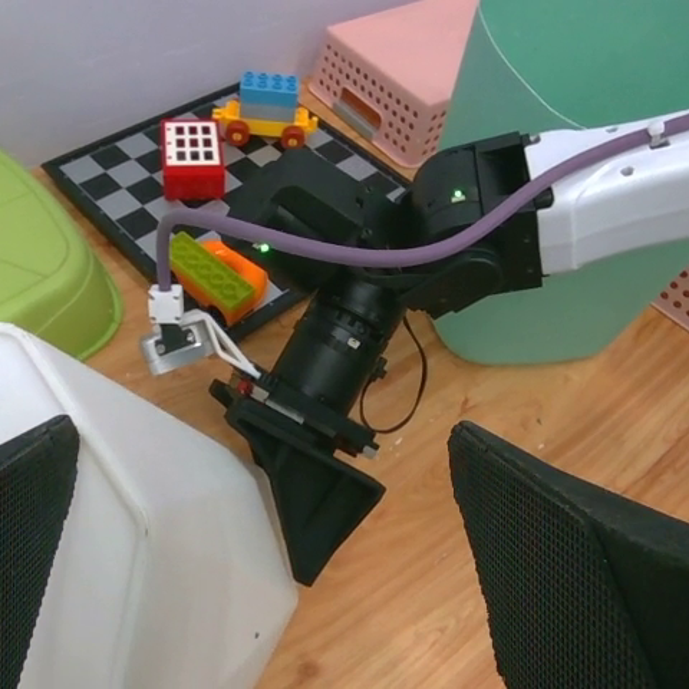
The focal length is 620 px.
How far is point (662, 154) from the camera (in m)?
0.292
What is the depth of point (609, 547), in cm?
8.0
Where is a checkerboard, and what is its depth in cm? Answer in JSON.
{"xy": [106, 175], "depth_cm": 67.0}
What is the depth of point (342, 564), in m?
0.464
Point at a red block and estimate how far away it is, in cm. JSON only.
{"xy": [191, 142], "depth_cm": 65.9}
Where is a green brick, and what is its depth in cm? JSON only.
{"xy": [200, 266], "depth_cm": 56.1}
